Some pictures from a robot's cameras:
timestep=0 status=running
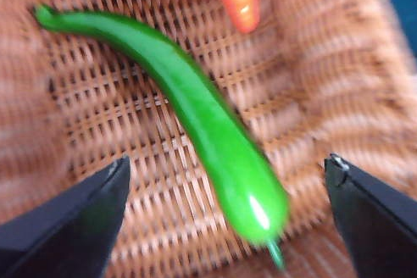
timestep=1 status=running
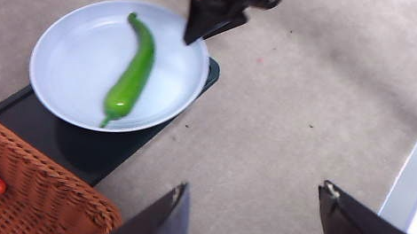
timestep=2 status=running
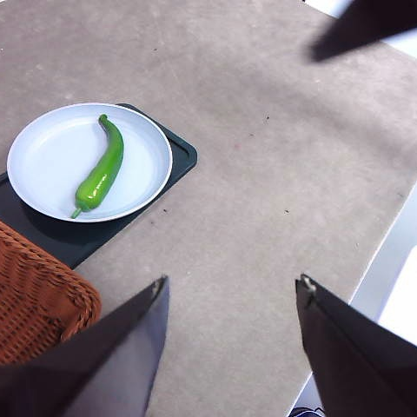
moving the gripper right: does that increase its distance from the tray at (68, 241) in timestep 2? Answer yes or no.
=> Yes.
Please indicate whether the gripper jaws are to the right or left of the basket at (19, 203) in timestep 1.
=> Right.
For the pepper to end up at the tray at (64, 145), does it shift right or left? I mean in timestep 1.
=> Left.
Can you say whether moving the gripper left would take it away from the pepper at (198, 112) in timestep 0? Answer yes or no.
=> No.
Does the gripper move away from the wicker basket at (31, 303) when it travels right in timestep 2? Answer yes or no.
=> Yes.
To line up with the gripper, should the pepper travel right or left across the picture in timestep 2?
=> Right.
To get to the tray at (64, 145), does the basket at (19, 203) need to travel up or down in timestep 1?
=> Up.
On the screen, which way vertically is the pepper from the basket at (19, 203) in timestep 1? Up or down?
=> Up.
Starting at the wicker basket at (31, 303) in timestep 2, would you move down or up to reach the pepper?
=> Up.
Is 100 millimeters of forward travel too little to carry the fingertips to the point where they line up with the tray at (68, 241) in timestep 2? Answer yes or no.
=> Yes.
